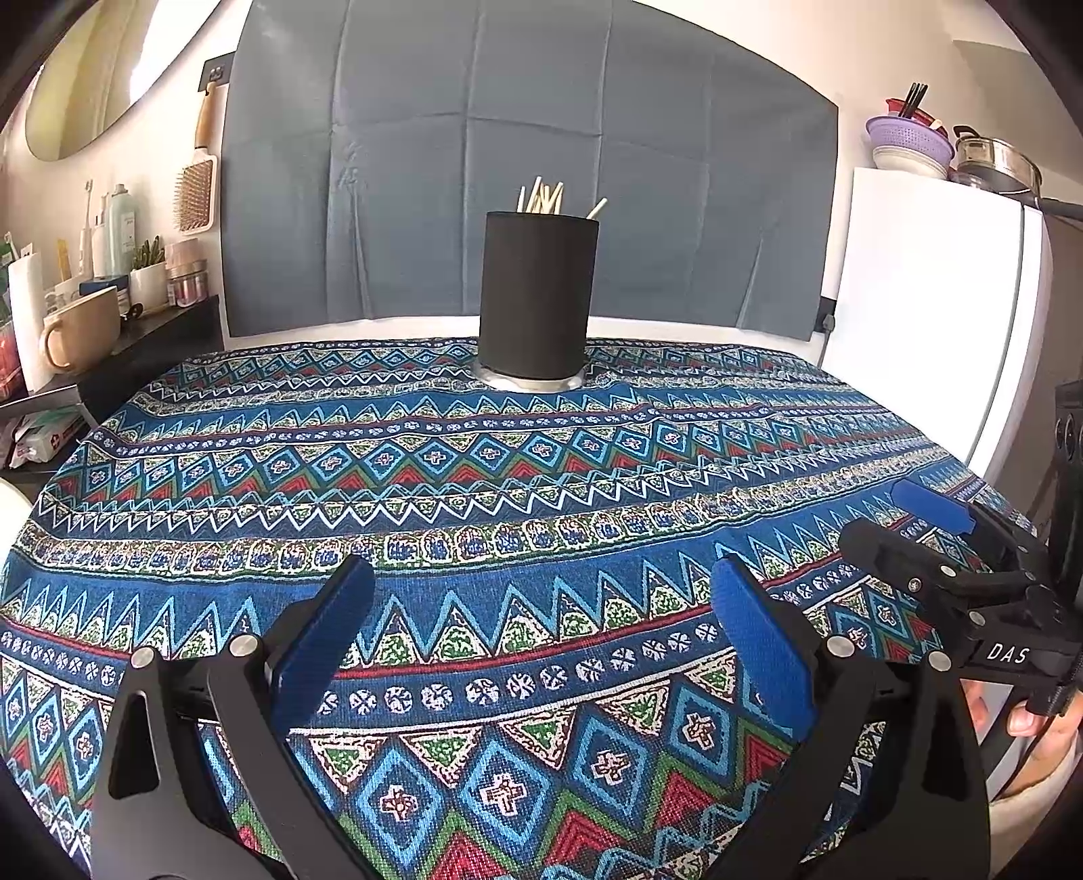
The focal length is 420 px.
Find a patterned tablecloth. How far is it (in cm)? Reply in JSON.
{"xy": [474, 488], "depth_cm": 24.8}
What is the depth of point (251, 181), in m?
0.405
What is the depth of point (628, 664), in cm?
15.0
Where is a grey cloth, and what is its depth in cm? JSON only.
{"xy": [528, 170], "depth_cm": 51.7}
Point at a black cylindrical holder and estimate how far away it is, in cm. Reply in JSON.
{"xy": [539, 295], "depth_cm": 35.0}
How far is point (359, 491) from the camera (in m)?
0.231
